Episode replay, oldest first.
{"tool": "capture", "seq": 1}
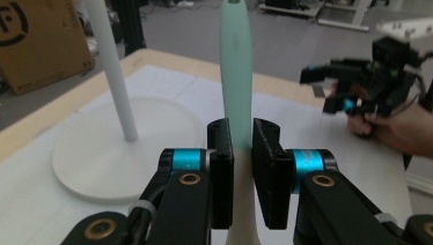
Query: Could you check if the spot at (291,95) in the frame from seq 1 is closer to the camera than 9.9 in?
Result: Nope.
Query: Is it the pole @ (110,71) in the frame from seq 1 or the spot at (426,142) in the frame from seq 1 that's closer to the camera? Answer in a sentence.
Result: Between the pole @ (110,71) in the frame from seq 1 and the spot at (426,142) in the frame from seq 1, the lens is nearest to the pole @ (110,71) in the frame from seq 1.
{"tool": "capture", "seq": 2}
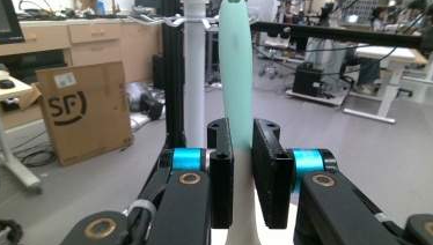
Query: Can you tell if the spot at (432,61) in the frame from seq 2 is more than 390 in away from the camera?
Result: Nope.
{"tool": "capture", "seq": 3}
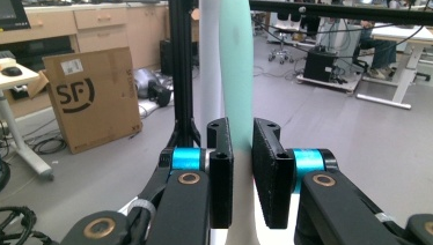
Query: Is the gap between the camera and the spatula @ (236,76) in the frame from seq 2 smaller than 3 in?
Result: Nope.
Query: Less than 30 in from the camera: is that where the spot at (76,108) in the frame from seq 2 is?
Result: Nope.
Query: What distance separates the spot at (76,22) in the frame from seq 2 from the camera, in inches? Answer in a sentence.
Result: The range from the camera to the spot at (76,22) in the frame from seq 2 is 94.1 in.
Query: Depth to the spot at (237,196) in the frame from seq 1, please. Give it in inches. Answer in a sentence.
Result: From where the picture was taken, the spot at (237,196) in the frame from seq 1 is about 3.9 in away.
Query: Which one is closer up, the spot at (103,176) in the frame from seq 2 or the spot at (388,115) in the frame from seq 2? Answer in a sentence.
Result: For the spot at (103,176) in the frame from seq 2 versus the spot at (388,115) in the frame from seq 2, closer to the camera is the spot at (103,176) in the frame from seq 2.
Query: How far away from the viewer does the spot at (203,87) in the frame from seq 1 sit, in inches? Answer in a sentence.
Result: The distance between the lens and the spot at (203,87) in the frame from seq 1 is 19.4 in.
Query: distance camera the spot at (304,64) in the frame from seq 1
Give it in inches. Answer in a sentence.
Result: From where the picture was taken, the spot at (304,64) in the frame from seq 1 is about 79.8 in away.
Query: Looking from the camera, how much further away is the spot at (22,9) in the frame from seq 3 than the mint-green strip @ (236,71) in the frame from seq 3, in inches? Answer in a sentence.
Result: The extra depth of the spot at (22,9) in the frame from seq 3 over the mint-green strip @ (236,71) in the frame from seq 3 is 51.5 in.
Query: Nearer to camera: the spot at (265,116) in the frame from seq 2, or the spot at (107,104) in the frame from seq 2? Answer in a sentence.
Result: Comparing how far the spot at (265,116) in the frame from seq 2 and the spot at (107,104) in the frame from seq 2 are from the camera, the nearer is the spot at (107,104) in the frame from seq 2.
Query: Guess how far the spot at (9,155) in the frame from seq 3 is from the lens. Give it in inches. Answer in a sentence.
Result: The spot at (9,155) in the frame from seq 3 appears at a camera distance of 66.2 in.
